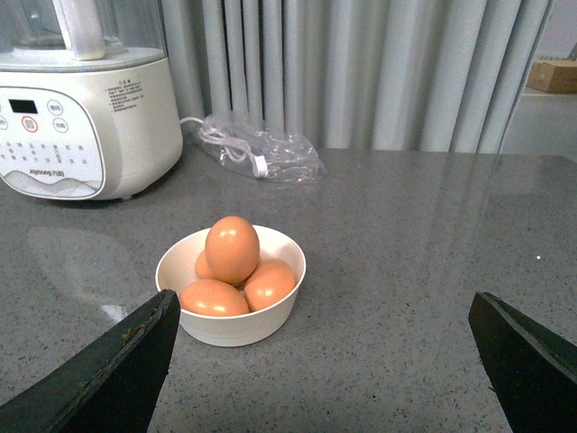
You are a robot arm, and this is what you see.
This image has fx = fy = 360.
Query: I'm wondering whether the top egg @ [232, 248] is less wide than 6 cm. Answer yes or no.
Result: Yes.
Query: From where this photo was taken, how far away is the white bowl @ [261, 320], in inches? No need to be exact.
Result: 10 in.
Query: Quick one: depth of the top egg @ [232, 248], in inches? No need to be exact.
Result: 11 in.
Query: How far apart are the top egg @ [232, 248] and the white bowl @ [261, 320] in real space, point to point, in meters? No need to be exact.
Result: 0.06 m.
